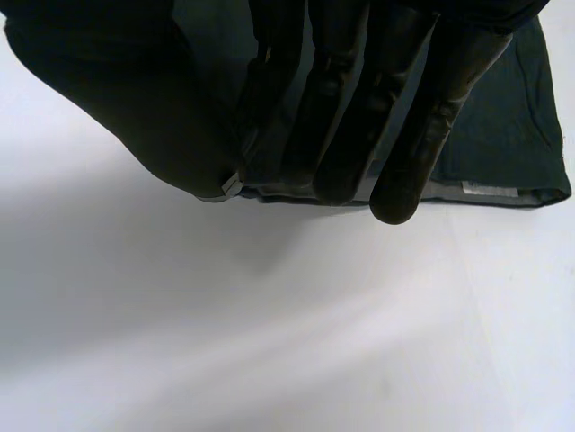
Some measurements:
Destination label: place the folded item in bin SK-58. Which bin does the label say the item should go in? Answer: The item should go in bin SK-58.
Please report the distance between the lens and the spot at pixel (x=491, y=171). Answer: 31.2 cm
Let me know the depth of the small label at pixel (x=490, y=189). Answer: 31.4 cm
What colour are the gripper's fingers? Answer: Black
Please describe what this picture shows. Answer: Black robotic fingers reach over a piece of dark green fabric that lies on a pale, smooth surface.
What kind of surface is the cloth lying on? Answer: A plain, smooth white surface
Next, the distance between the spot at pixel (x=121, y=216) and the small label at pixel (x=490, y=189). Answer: 30.2 cm
